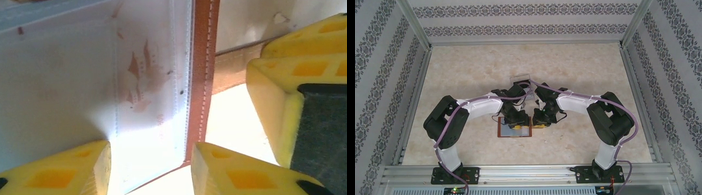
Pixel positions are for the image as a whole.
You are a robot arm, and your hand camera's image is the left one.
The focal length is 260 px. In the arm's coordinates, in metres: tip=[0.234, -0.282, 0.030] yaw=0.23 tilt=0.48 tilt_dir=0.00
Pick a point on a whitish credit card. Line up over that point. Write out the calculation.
Whitish credit card: at (147, 64)
Going straight down, the gripper lands at: (139, 134)
Error right in the picture ≈ 0.003 m
Error up in the picture ≈ 0.032 m
Picture right, in the arm's axes = (cos(yaw), sin(yaw)) = (cos(0.23), sin(0.23)) = (0.974, 0.228)
Picture up, in the arm's axes = (-sin(yaw), cos(yaw)) = (-0.228, 0.974)
Move = error right · picture right + error up · picture up = 0.003 · (0.974, 0.228) + 0.032 · (-0.228, 0.974) = (-0.004, 0.032) m
New position = tip + move = (0.234, -0.282) + (-0.004, 0.032) = (0.230, -0.250) m
Length of the move = √((-0.004)² + 0.032²) = 0.032 m
Lined up before the move (within 0.02 m)? 0.032 ≥ 0.02, so no
